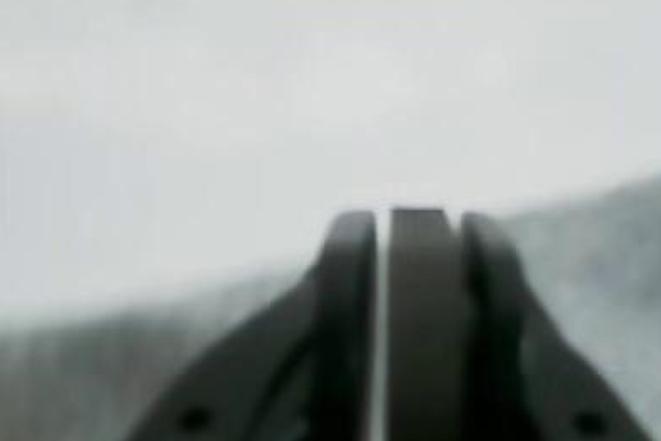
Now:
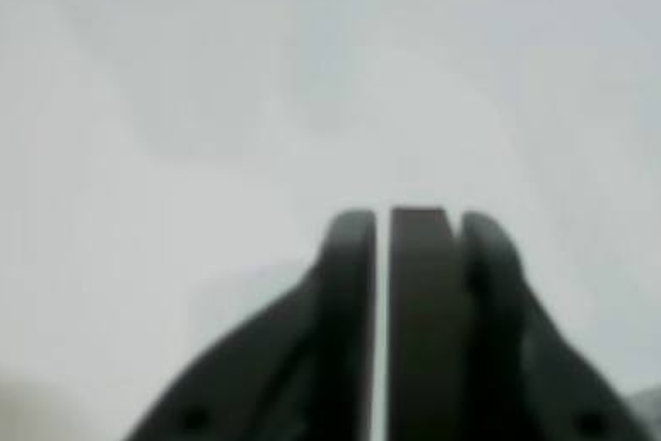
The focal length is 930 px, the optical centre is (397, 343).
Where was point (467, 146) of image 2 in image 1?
out of view
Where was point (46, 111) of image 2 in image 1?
out of view
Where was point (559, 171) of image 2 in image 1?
out of view
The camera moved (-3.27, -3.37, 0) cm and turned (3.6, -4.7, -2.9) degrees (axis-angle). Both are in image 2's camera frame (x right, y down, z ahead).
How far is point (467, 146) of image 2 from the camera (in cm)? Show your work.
Match in image 1: out of view, so can't triangulate
Depth ≈ 19.5 cm
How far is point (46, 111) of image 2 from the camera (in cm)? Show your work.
Match in image 1: out of view, so can't triangulate
Depth ≈ 21.7 cm
